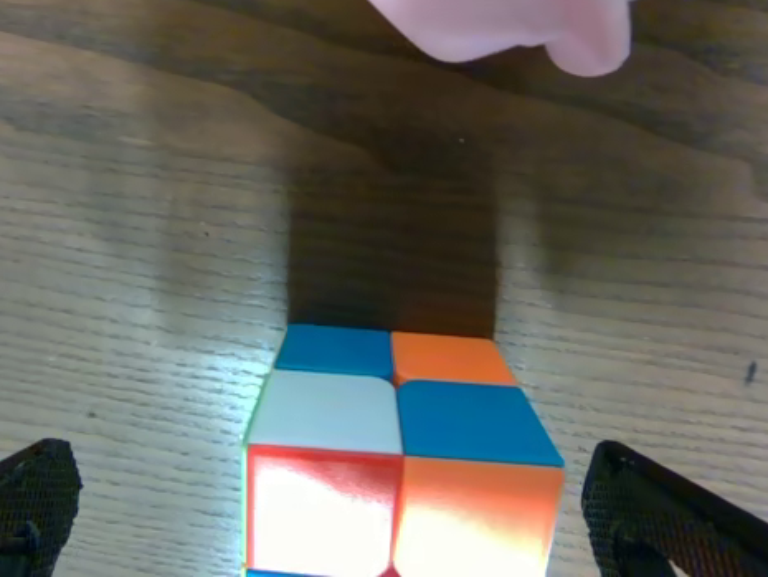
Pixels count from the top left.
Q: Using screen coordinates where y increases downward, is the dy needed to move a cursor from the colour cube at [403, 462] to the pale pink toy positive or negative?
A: negative
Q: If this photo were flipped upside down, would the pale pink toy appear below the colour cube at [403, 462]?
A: yes
